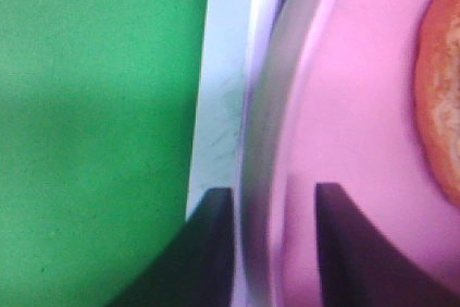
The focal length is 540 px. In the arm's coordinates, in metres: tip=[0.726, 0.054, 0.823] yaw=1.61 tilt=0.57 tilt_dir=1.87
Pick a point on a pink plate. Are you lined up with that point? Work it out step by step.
Pink plate: pixel (331, 112)
Going straight down, the gripper lands at: (262, 216)
Error right in the picture ~ 0.036 m
Error up in the picture ~ 0.015 m
Picture right, in the arm's axes = (cos(yaw), sin(yaw)) = (cos(1.61), sin(1.61)) = (-0.039, 0.999)
Picture up, in the arm's axes = (-sin(yaw), cos(yaw)) = (-0.999, -0.039)
Move = error right * picture right + error up * picture up = 0.036 * (-0.039, 0.999) + 0.015 * (-0.999, -0.039) = (-0.016, 0.035) m
Goal = tip + move = (0.726, 0.054) + (-0.016, 0.035) = (0.710, 0.089) m
Length of the move = sqrt((-0.016)**2 + 0.035**2) = 0.038 m
Lined up (within 0.02 m)? 0.038 >= 0.02, so no
